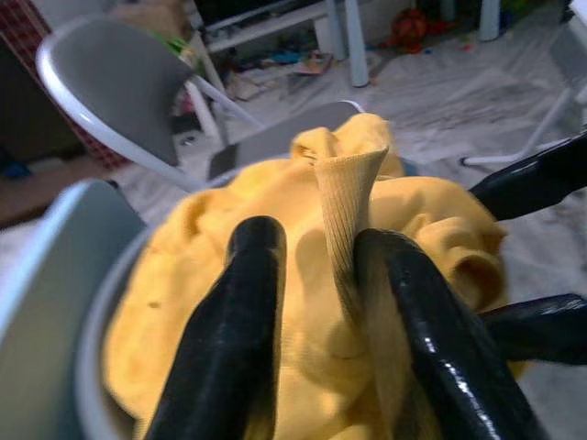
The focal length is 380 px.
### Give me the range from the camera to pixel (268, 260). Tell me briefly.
Somewhere near 7.5 cm.

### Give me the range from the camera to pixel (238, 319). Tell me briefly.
Somewhere near 6.0 cm.

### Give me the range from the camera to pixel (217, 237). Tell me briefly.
Somewhere near 24.1 cm.

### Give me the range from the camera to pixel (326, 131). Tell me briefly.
Somewhere near 32.0 cm.

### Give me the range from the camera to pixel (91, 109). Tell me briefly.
Somewhere near 45.7 cm.

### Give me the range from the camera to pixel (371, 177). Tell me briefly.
Somewhere near 9.5 cm.

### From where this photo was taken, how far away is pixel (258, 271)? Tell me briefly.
Looks like 7.0 cm.

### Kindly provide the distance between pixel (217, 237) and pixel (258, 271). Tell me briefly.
Around 17.7 cm, point to point.

